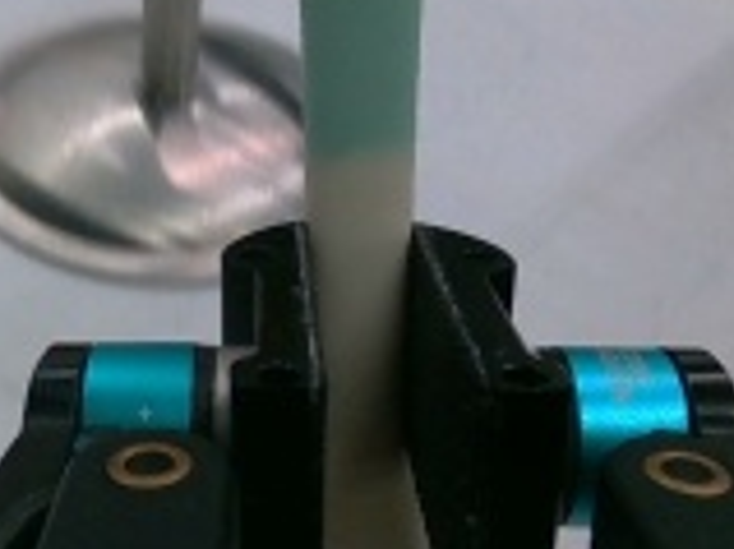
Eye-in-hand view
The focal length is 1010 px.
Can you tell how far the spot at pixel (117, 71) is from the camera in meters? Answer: Approximately 0.357 m
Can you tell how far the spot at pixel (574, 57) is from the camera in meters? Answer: Approximately 0.436 m
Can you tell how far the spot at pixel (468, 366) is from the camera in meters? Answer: Approximately 0.081 m
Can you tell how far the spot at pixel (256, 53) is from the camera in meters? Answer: Approximately 0.385 m
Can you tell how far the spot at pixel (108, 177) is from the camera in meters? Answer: Approximately 0.320 m
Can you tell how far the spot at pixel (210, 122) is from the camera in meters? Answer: Approximately 0.349 m
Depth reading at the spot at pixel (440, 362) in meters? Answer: Approximately 0.089 m
